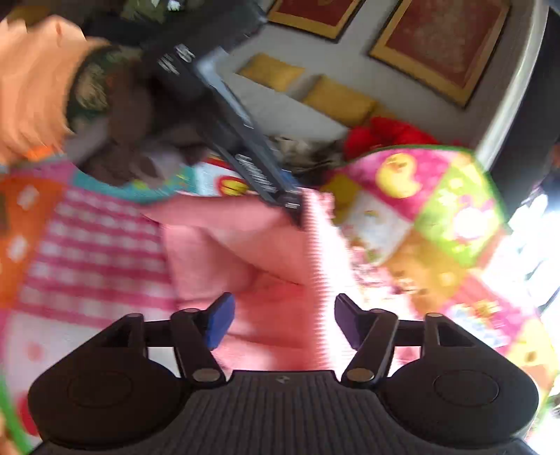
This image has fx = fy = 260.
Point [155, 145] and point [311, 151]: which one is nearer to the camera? Point [155, 145] is nearer the lens.
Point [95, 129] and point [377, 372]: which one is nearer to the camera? Point [377, 372] is nearer the lens.
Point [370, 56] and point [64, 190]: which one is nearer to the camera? Point [64, 190] is nearer the lens.
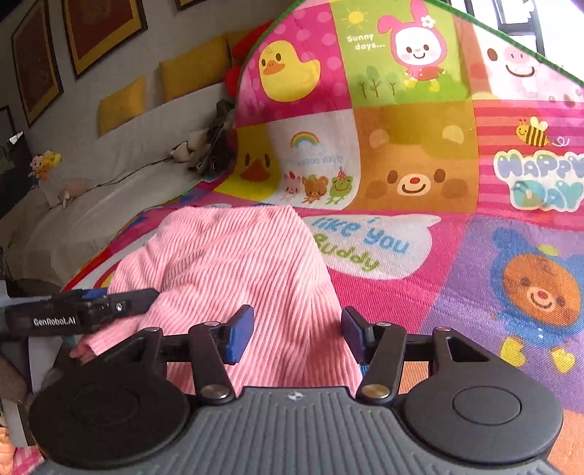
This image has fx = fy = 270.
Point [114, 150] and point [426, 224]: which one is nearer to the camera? Point [426, 224] is nearer the lens.
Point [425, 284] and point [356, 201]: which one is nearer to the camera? Point [425, 284] is nearer the lens.
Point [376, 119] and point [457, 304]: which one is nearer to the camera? Point [457, 304] is nearer the lens.
